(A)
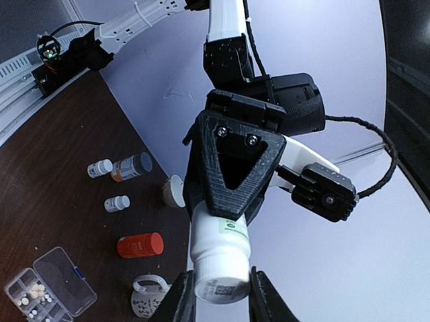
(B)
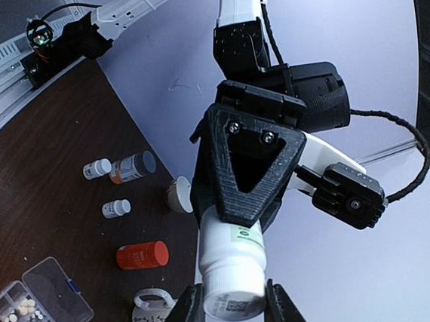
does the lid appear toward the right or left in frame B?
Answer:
left
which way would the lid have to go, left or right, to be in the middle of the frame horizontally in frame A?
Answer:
right
